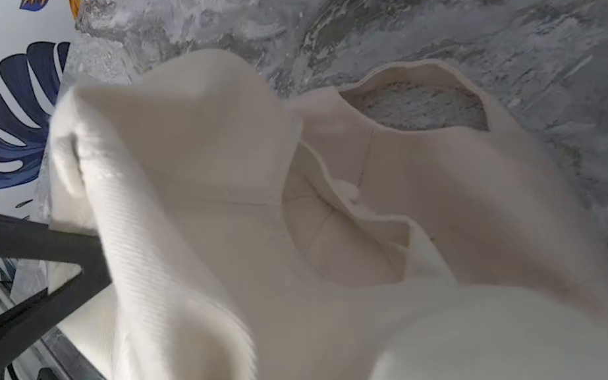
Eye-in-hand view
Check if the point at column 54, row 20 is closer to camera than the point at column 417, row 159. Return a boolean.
False
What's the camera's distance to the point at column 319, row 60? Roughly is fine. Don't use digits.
Thirteen inches.
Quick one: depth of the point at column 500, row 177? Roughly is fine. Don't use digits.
Nine inches.
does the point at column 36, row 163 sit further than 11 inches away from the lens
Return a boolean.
True
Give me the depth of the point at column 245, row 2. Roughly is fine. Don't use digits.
Fourteen inches.
